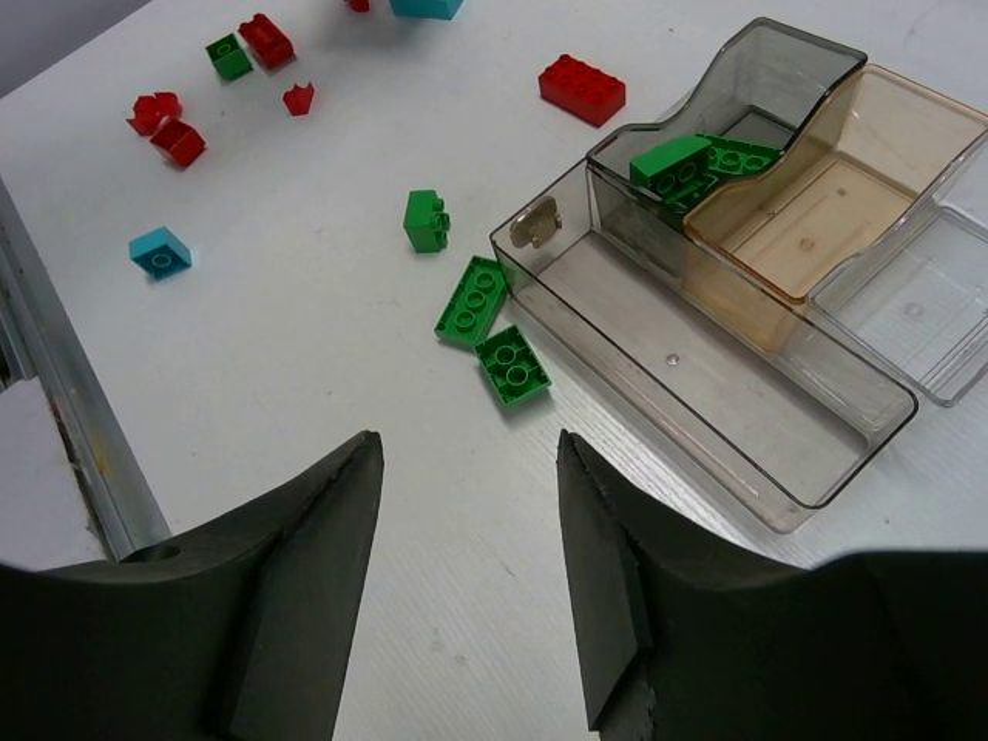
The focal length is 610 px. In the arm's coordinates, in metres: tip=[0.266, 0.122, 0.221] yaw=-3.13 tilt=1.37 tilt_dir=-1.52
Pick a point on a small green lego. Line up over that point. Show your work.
Small green lego: pixel (426, 223)
Where the gripper would land: (550, 584)
Offset right in the picture ≈ -0.073 m
Offset up in the picture ≈ 0.235 m
Picture right, in the arm's axes = (cos(yaw), sin(yaw)) = (cos(-3.13), sin(-3.13)) = (-1.000, -0.012)
Picture up, in the arm's axes = (-sin(yaw), cos(yaw)) = (0.012, -1.000)
Move = offset right × picture right + offset up × picture up = -0.073 × (-1.000, -0.012) + 0.235 × (0.012, -1.000) = (0.076, -0.234) m
New position = tip + move = (0.266, 0.122) + (0.076, -0.234) = (0.342, -0.112) m
Distance to move = √(0.076² + (-0.234)²) = 0.246 m
Lined up already (within 0.02 m)? 0.246 ≥ 0.02, so no
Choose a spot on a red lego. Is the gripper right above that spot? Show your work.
Red lego: pixel (571, 84)
Where the gripper would land: (550, 584)
Offset right in the picture ≈ 0.033 m
Offset up in the picture ≈ 0.362 m
Picture right, in the arm's axes = (cos(yaw), sin(yaw)) = (cos(-3.13), sin(-3.13)) = (-1.000, -0.012)
Picture up, in the arm's axes = (-sin(yaw), cos(yaw)) = (0.012, -1.000)
Move = offset right × picture right + offset up × picture up = 0.033 × (-1.000, -0.012) + 0.362 × (0.012, -1.000) = (-0.029, -0.362) m
New position = tip + move = (0.266, 0.122) + (-0.029, -0.362) = (0.237, -0.240) m
Distance to move = √((-0.029)² + (-0.362)²) = 0.363 m
Lined up (within 0.02 m)? 0.363 ≥ 0.02, so no
